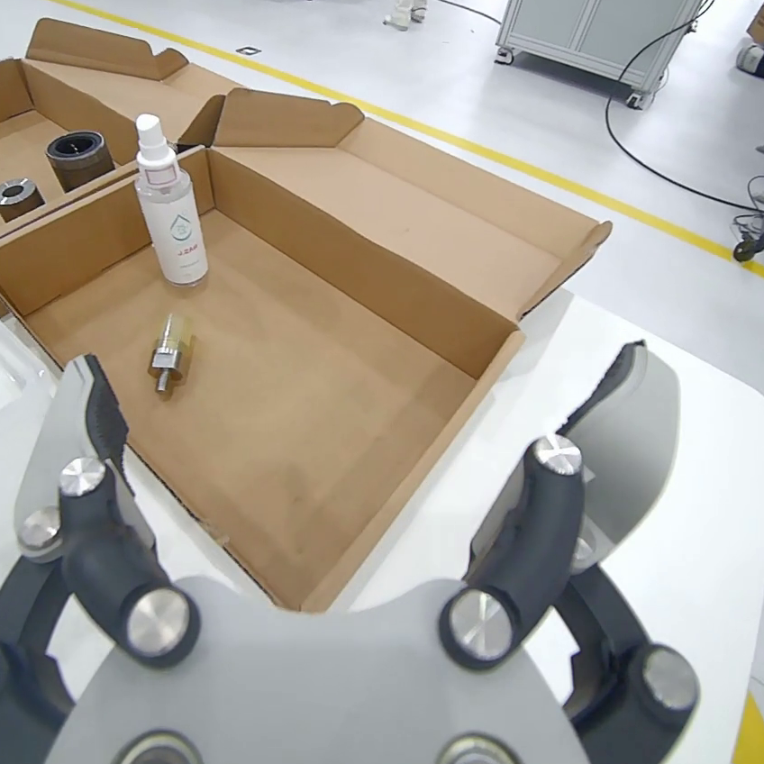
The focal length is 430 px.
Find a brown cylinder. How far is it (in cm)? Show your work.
Position in the image: (79, 158)
Edge pixels: (53, 169), (104, 144)
Size in pixels = √((104 - 53)² + (169 - 144)²) = 57 px
Physical size ≈ 5.1 cm
Depth = focal length · physical size / size in pixels = 430 · 5.1 / 57 = 38.5 cm
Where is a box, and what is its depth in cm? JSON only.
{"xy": [376, 270], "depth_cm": 35.2}
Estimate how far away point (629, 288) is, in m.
1.403
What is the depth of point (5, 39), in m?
2.410
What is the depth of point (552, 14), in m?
2.444
